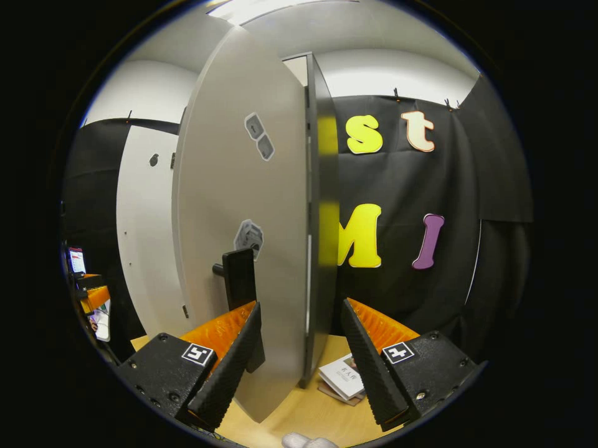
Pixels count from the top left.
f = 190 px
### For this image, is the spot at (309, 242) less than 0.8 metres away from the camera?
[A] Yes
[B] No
[A]

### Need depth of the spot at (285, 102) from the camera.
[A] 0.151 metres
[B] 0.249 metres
[B]

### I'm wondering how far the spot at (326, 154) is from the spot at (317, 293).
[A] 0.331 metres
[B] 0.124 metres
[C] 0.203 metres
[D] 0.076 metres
[A]

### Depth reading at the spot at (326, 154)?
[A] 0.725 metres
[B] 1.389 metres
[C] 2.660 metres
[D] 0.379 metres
[D]

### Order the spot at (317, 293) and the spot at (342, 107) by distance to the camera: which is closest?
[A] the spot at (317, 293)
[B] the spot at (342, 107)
[A]

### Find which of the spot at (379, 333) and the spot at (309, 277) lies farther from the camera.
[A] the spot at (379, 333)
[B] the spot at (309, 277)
[B]

